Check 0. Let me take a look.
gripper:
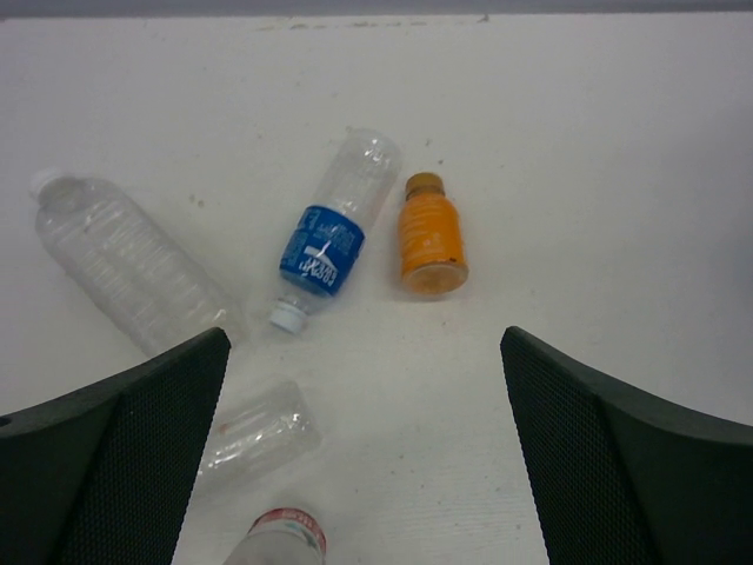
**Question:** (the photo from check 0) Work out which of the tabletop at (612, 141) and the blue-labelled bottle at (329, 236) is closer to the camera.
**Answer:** The blue-labelled bottle.

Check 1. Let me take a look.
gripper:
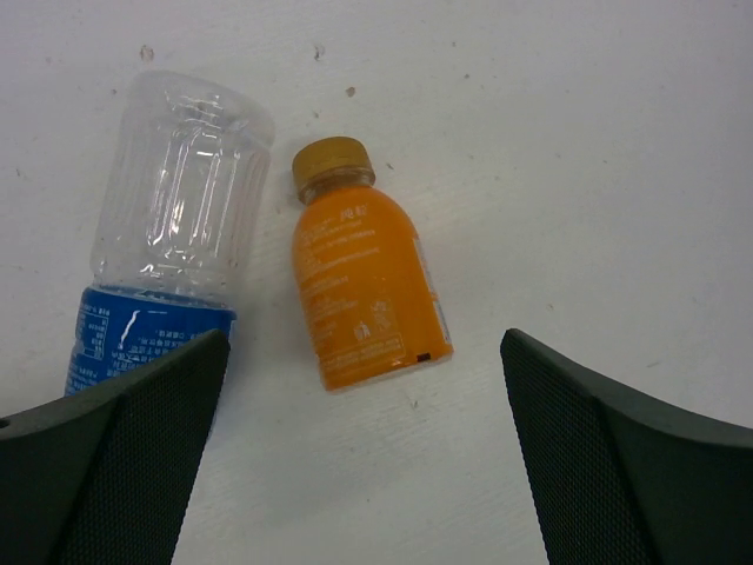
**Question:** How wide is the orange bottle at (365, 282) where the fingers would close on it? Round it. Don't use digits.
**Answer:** Six centimetres.

